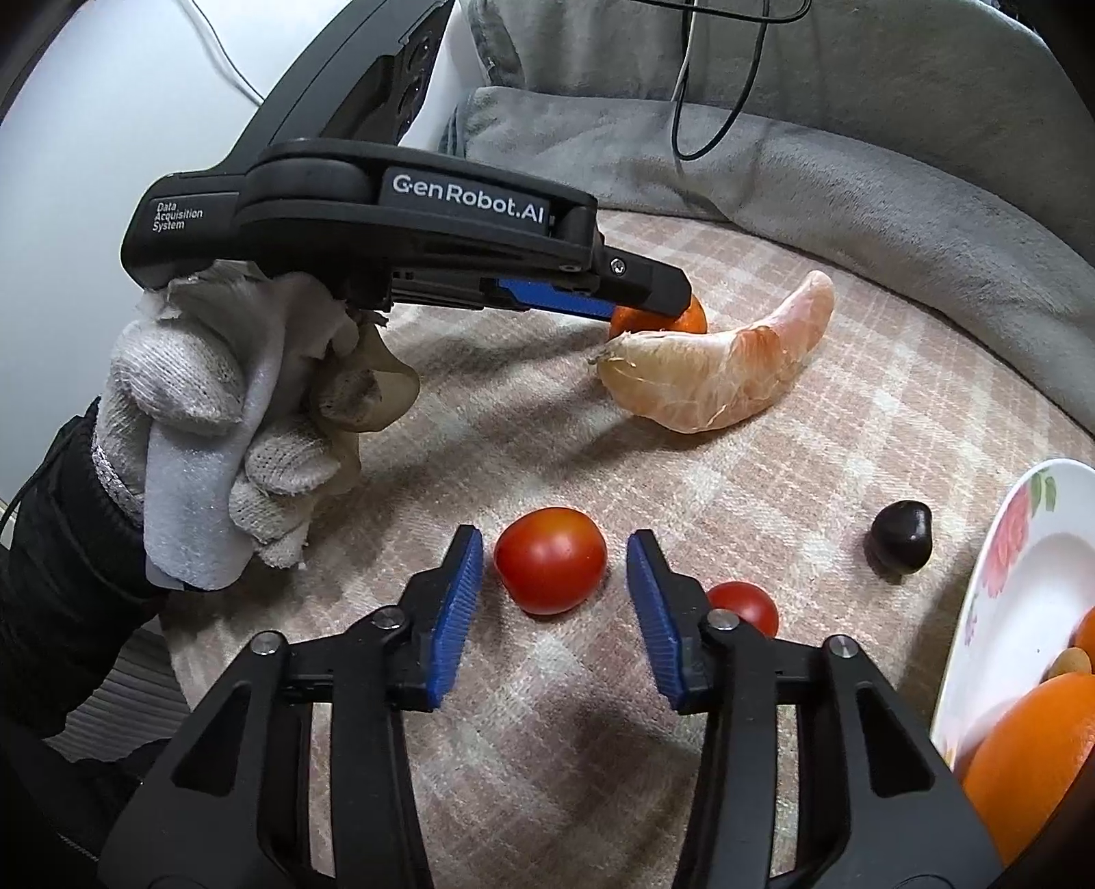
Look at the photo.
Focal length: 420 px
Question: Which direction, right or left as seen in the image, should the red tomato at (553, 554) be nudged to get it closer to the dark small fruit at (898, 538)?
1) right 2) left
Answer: 1)

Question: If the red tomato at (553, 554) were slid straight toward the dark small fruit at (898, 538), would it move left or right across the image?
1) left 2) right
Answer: 2)

